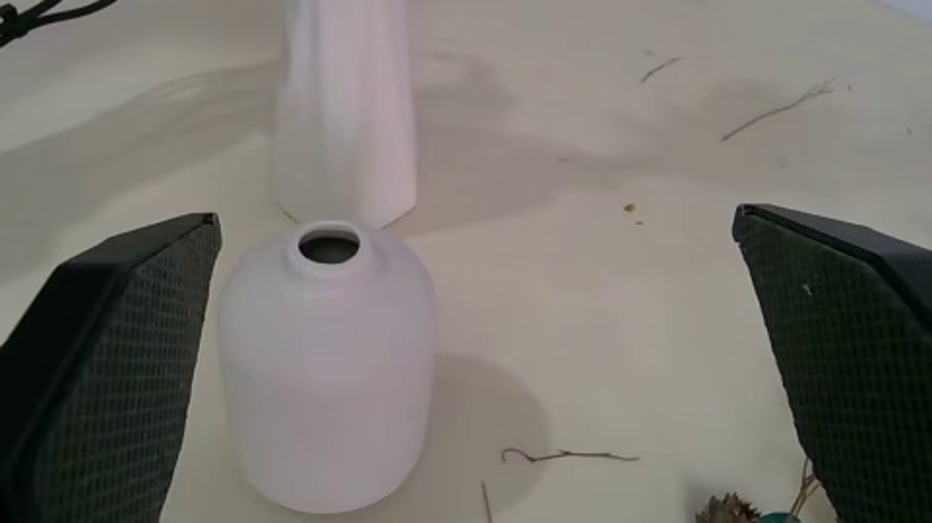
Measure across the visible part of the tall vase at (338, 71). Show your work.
Real size: about 5.5 cm
Edge pixels: (285, 71), (407, 71)
Size in the image = 407 - 285 = 122 px
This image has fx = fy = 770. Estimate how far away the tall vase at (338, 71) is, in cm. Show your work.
Distance = focal length * real size / size in the image = 770 * 5.5 / 122 = 34.7 cm
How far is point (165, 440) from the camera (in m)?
0.080
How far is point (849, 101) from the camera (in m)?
0.528
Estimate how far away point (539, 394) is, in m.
0.311
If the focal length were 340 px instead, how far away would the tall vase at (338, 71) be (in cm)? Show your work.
Distance = focal length * real size / size in the image = 340 * 5.5 / 122 = 15.3 cm
